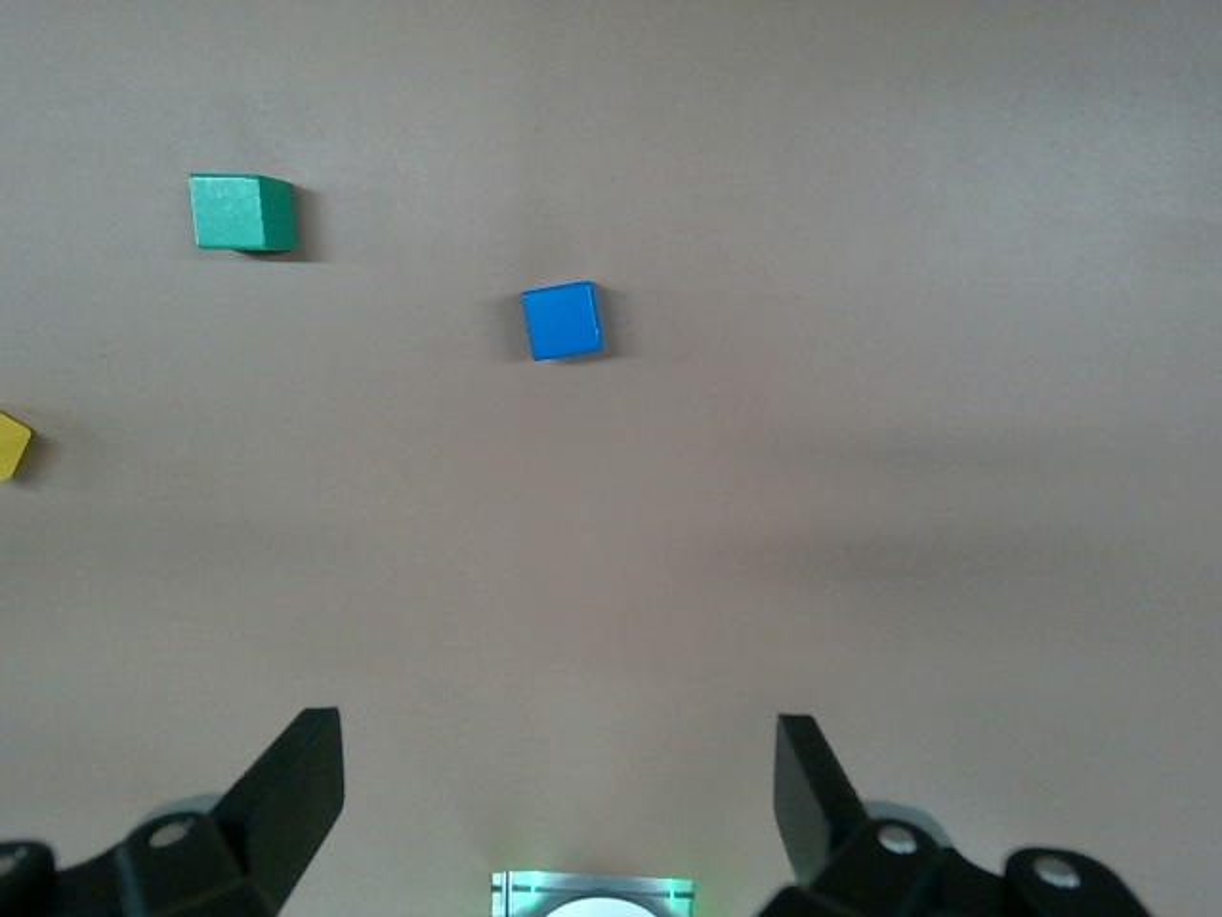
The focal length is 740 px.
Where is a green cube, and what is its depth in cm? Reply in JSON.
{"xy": [243, 211], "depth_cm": 50.1}
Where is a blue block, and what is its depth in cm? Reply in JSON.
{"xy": [562, 314], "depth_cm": 52.1}
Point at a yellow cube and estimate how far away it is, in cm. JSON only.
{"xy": [14, 438], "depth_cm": 58.0}
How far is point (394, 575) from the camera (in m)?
0.624
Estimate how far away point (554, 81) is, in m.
0.528
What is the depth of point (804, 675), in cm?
64.5
